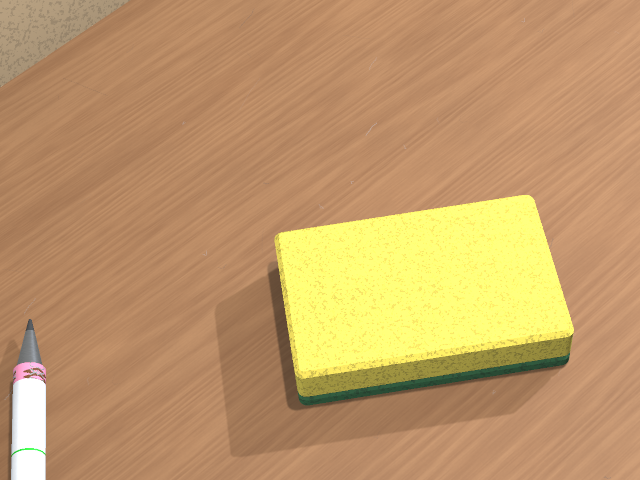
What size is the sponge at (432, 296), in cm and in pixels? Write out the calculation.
Physical size ≈ 10.8 cm
Endpoints: (287, 319), (557, 278)
Size in the image = sqrt((557 - 287)^2 + (319 - 278)^2) = 273 px
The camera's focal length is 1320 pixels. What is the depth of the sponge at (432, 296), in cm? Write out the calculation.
Distance from the camera = focal length * physical size / size in the image = 1320 * 10.8 / 273 = 52.2 cm
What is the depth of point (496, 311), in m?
0.514
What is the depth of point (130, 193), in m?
0.593
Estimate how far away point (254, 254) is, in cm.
56.8
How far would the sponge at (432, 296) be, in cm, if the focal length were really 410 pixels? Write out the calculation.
Distance from the camera = focal length * physical size / size in the image = 410 * 10.8 / 273 = 16.2 cm
